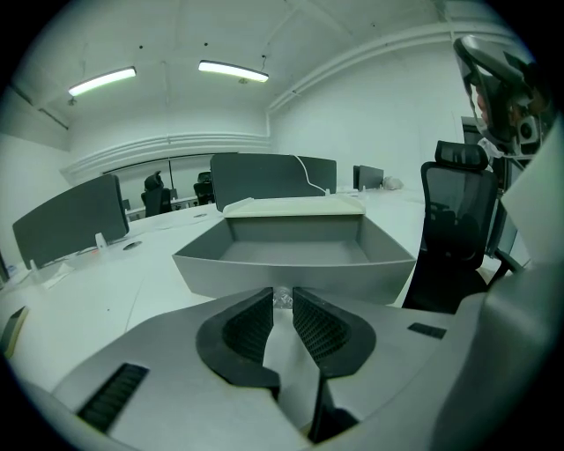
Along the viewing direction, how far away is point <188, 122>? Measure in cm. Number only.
223.7
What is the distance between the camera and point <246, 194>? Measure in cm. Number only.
56.3
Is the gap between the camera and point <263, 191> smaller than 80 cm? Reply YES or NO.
YES.
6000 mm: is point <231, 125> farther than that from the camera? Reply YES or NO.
NO.
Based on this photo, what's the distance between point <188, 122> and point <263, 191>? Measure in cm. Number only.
342.2
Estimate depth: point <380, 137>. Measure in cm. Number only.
153.2
